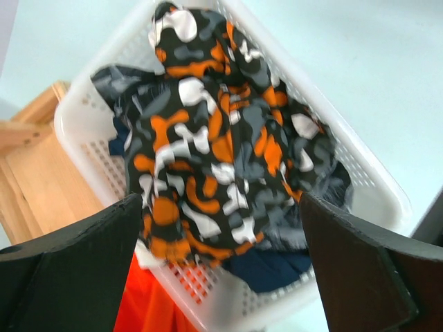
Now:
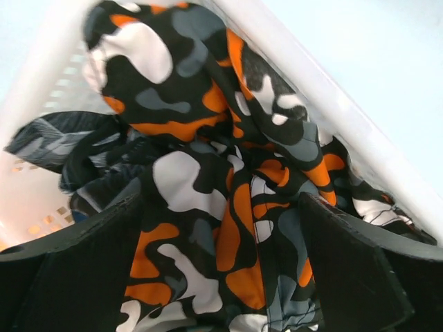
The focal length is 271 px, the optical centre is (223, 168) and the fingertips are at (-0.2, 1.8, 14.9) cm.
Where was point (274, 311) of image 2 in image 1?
[238, 163]
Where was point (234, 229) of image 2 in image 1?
[219, 116]
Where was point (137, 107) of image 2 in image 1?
[173, 56]
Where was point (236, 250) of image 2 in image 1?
[219, 127]
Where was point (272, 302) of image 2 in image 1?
[237, 157]
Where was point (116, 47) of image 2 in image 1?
[170, 21]
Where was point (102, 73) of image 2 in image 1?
[158, 36]
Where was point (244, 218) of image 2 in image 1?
[225, 109]
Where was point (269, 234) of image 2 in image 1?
[237, 121]
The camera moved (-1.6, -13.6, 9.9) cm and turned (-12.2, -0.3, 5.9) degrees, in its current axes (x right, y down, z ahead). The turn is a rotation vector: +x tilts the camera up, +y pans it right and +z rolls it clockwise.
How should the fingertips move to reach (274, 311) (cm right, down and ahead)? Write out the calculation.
Match in image 1: (238, 163)
Lens distortion: small
Without the rotation = (238, 163) rotated by (12.2, 0.3, -5.9) degrees = (236, 103)
Disparity in y = 103 - 311 = -208 px
Pixels from centre = 103 - 168 = -65 px
Depth = (focal length × move down - pixels from centre × move ahead) / disparity = (271 × (-13.6) - (-65) × 9.9) / (-208) = (-3685.6 - (-643.5)) / (-208) = -3042.1 / (-208) = 14.6 cm
Right of the camera = (x - centre x) × depth / focal length = (274 - 223) × 14.6 / 271 = 2.7 cm
Down from the camera = (y - centre y) × depth / focal length = (311 - 168) × 14.6 / 271 = 7.7 cm
From the fingertips = (right, down, depth) - fingertips = (2.7, 7.7, 14.6) - (-0.2, 1.8, 14.9) = (2.9, 5.9, -0.3) cm
If I closed now, would that point be between the fingertips? no
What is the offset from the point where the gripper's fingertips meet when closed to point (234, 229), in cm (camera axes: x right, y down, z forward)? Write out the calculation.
Match in image 1: (219, 116)
Lens distortion: small
Without the rotation = (219, 116) rotated by (12.2, 0.3, -5.9) degrees = (211, 53)
Disparity in y = 53 - 229 = -176 px
Pixels from centre = 53 - 168 = -115 px
Depth = (focal length × move down - pixels from centre × move ahead) / disparity = (271 × (-13.6) - (-115) × 9.9) / (-176) = (-3685.6 - (-1138.5)) / (-176) = -2547.1 / (-176) = 14.5 cm
Right of the camera = (x - centre x) × depth / focal length = (234 - 223) × 14.5 / 271 = 0.6 cm
Down from the camera = (y - centre y) × depth / focal length = (229 - 168) × 14.5 / 271 = 3.3 cm
From the fingertips = (right, down, depth) - fingertips = (0.6, 3.3, 14.5) - (-0.2, 1.8, 14.9) = (0.8, 1.5, -0.4) cm
If I closed now, would that point be between the fingertips? yes
